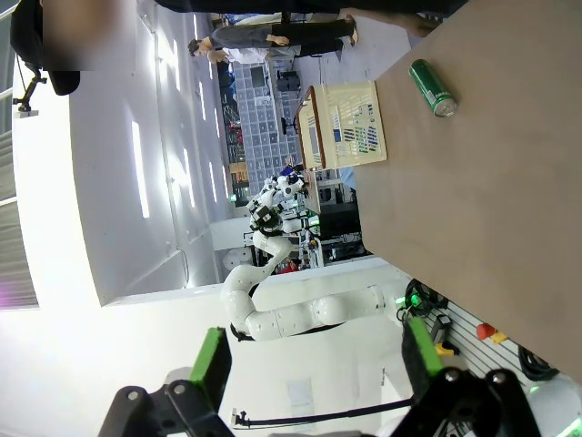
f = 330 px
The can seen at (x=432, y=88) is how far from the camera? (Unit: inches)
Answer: 21.5 inches
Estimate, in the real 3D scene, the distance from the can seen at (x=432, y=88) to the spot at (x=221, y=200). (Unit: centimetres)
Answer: 605.8 centimetres
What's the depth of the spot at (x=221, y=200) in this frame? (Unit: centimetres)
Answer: 635.1 centimetres
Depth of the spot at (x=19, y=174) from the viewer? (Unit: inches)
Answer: 75.2 inches
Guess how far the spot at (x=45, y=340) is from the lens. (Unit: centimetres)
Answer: 203.7 centimetres
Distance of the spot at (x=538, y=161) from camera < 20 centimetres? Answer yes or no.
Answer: no
